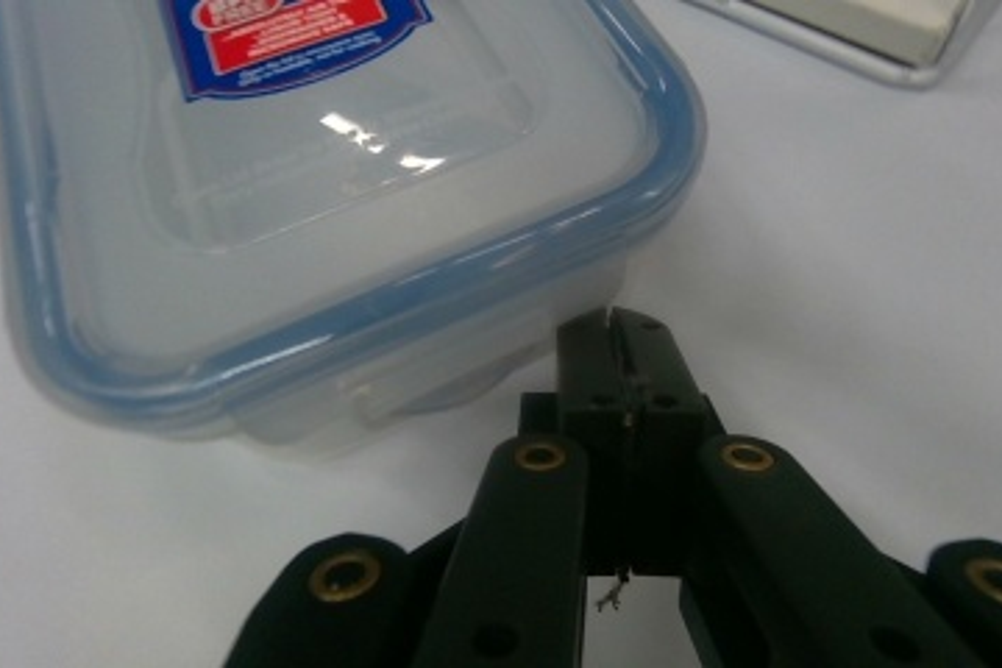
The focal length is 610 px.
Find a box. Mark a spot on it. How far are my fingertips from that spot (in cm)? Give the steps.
Where the fingertips would meet: pixel (595, 368), depth ≈ 11.2 cm
Box: pixel (321, 210), depth ≈ 12.9 cm
Forward = object depth − fingertip depth = 12.9 − 11.2 = 1.7 cm
Right of the fingertips ≈ -5.7 cm
Down from the fingertips ≈ -3.3 cm
Straight-line distance = √(forward² + right² + down²) = √(1.7² + (-5.7)² + (-3.3)²) = 6.8 cm
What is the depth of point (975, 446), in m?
0.113
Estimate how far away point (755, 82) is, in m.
0.152
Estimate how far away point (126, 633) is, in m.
0.105
